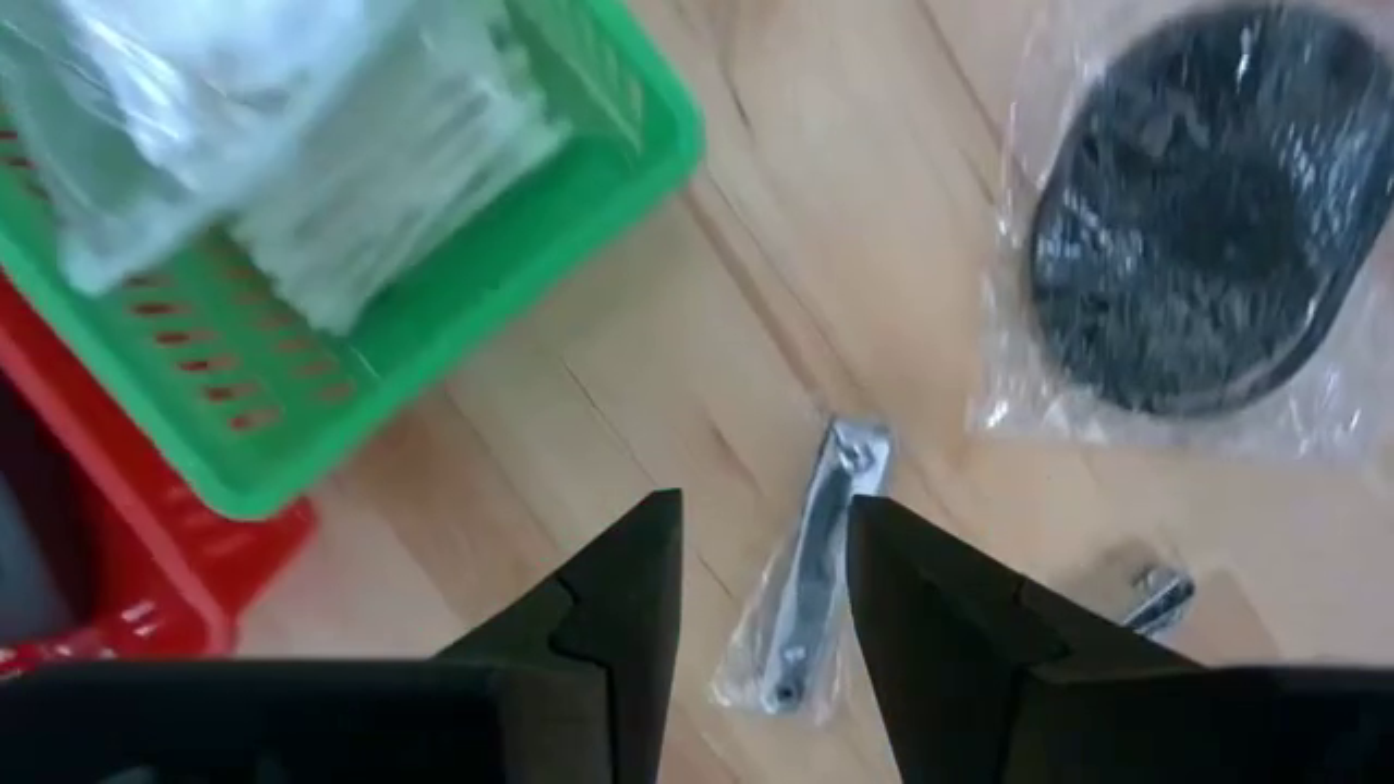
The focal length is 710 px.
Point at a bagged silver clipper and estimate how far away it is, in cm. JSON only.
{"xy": [811, 558], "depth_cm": 18.0}
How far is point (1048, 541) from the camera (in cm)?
18.0
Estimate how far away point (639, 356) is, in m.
0.18
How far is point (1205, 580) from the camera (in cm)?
18.0
